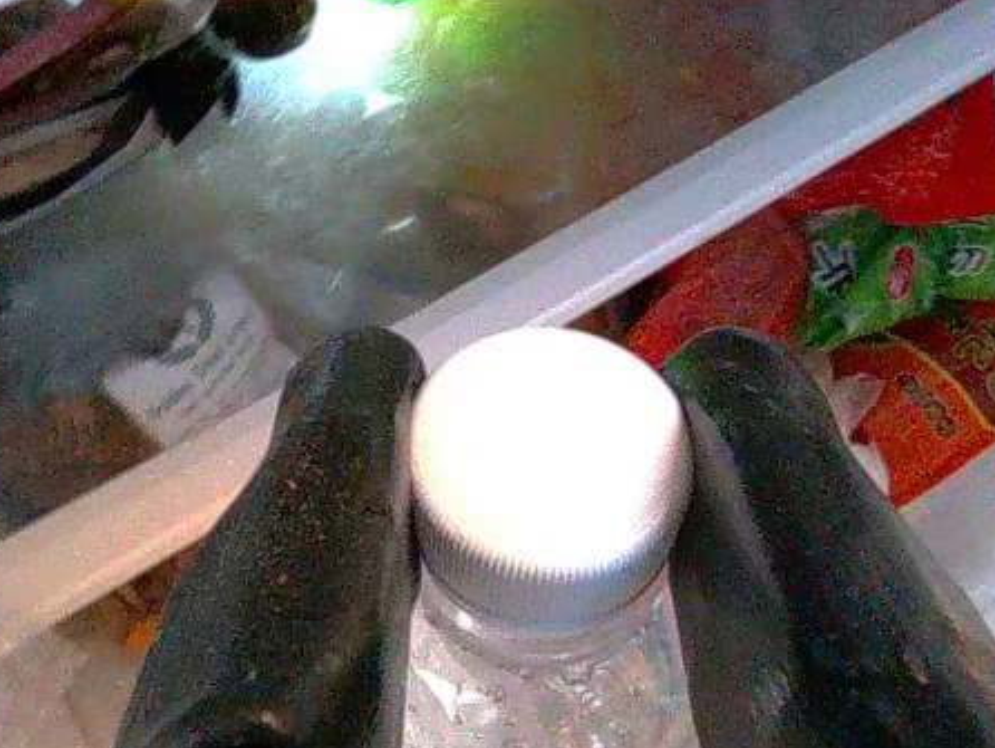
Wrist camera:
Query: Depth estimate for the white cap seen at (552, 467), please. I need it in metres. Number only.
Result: 0.081
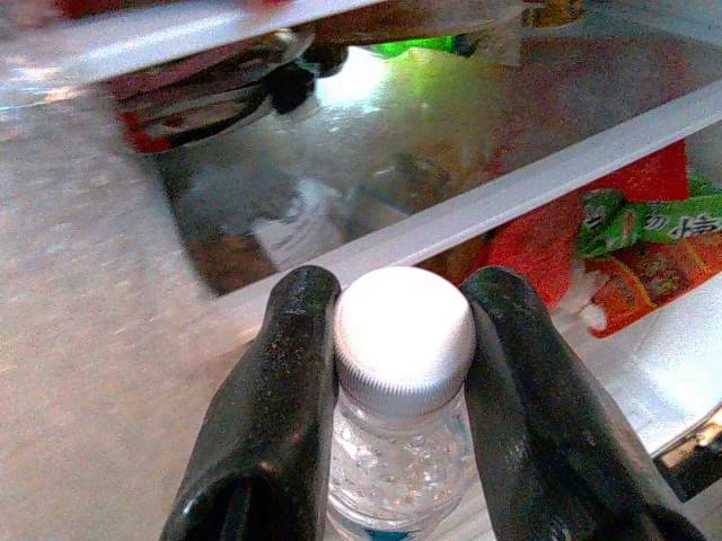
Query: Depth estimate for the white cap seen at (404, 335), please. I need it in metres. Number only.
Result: 0.082
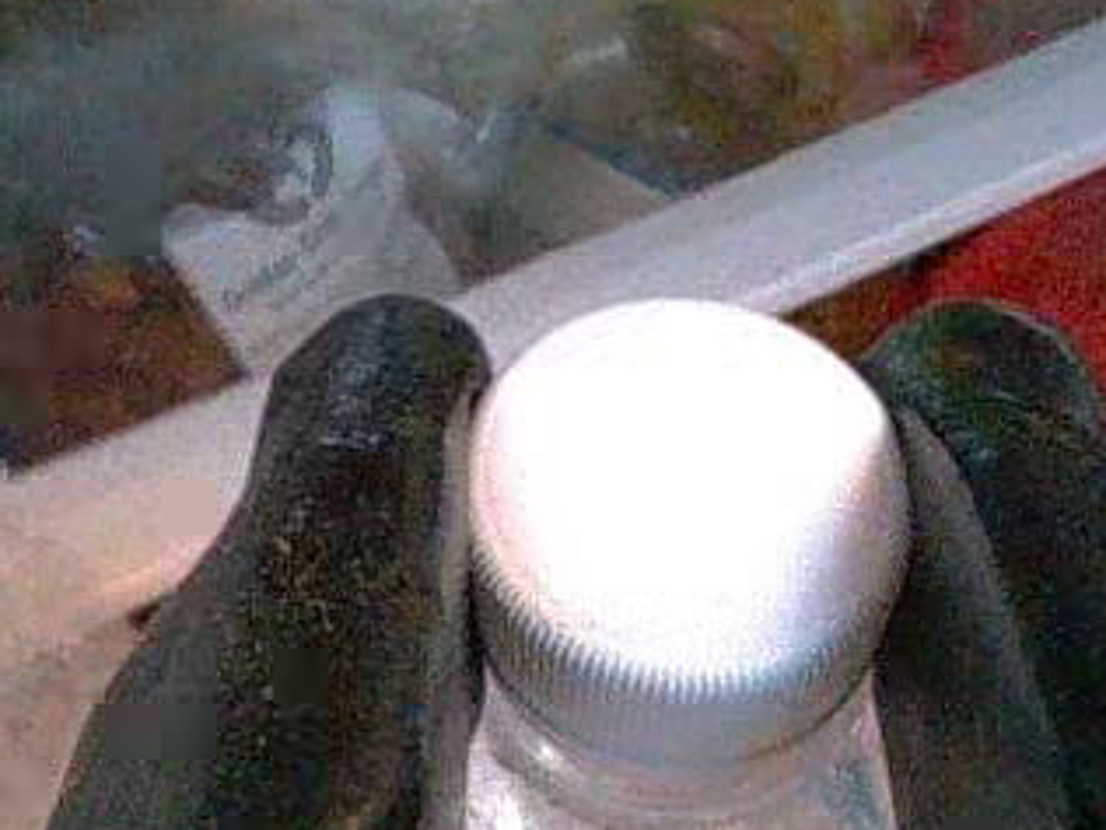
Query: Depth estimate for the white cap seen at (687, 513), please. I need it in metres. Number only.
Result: 0.083
